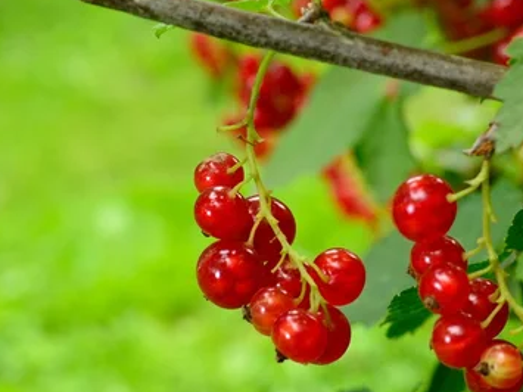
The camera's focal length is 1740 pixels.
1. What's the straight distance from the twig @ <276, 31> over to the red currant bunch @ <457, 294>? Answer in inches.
1.7
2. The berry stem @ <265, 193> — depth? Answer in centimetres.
23.8
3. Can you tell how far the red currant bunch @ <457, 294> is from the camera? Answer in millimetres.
230
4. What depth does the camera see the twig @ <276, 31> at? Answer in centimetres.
23.2
